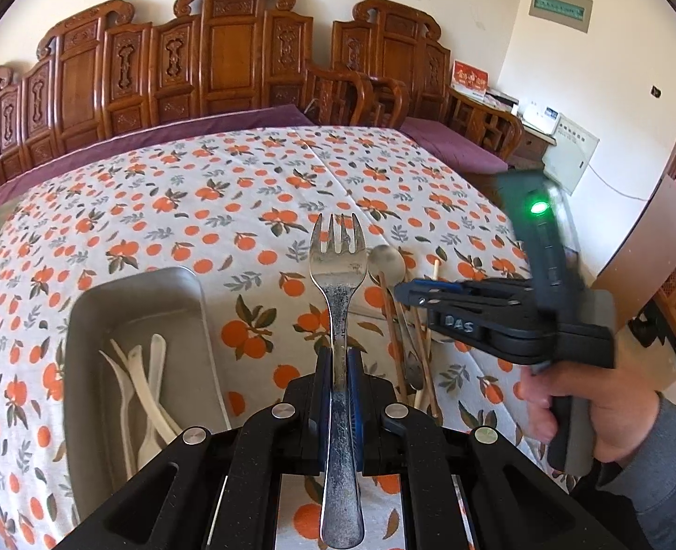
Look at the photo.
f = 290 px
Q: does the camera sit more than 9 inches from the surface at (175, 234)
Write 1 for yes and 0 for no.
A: 1
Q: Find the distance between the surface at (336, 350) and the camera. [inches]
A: 4.6
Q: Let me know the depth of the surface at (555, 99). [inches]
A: 43.2
